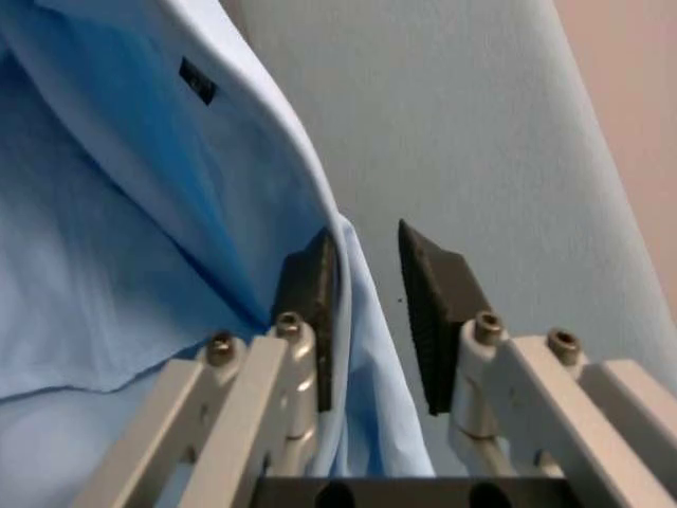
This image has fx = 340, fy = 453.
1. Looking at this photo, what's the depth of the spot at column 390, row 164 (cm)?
46.0 centimetres
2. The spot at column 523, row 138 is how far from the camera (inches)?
15.5 inches
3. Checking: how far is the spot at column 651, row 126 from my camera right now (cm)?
45.2 centimetres
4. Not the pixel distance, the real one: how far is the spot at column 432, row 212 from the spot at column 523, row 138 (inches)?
4.7 inches
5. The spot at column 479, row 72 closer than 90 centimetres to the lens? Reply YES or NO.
YES
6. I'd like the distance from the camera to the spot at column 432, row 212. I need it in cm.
43.7 centimetres
